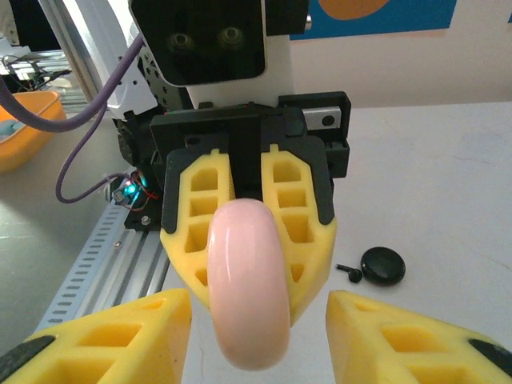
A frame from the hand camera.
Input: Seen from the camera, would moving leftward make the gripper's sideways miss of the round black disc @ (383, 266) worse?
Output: Yes.
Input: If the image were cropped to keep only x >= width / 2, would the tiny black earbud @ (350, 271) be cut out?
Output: No.
